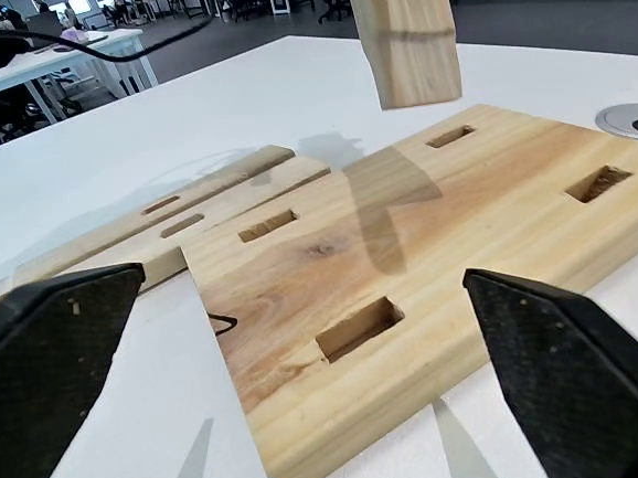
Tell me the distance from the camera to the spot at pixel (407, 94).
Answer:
14.7 cm
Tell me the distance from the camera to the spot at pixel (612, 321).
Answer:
6.3 cm
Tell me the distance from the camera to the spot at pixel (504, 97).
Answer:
32.0 cm
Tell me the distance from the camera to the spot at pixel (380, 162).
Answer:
21.9 cm
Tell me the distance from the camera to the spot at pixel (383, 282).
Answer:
14.0 cm
